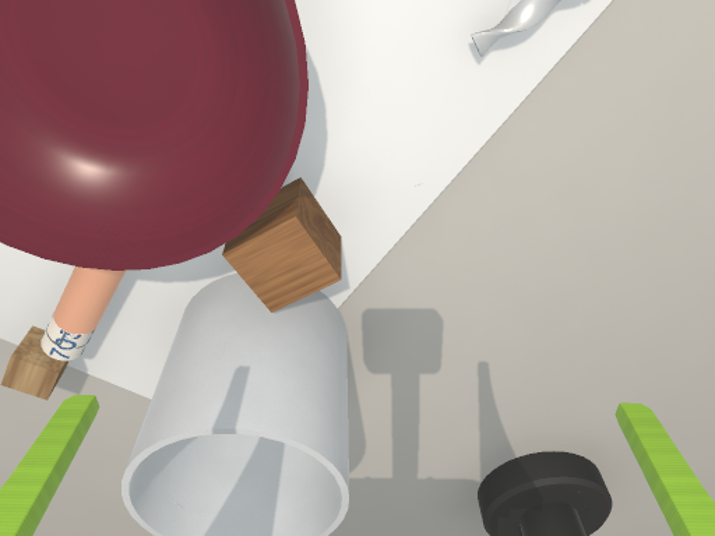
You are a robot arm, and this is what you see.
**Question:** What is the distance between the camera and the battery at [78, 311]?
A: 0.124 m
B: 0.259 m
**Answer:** B

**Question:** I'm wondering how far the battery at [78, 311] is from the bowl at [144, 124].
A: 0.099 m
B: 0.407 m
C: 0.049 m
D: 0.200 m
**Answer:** A

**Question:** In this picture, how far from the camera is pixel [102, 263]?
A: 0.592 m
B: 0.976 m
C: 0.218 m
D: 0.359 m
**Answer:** C

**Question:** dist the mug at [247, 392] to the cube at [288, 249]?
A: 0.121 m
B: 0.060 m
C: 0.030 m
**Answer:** B

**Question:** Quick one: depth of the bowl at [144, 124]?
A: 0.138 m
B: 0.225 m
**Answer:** B

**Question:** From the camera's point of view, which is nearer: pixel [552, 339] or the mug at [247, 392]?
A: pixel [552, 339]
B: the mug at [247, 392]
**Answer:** B

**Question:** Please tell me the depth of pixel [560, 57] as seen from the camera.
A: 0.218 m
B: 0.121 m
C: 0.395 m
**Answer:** A

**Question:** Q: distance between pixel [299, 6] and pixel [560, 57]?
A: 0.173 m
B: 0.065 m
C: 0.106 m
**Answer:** C

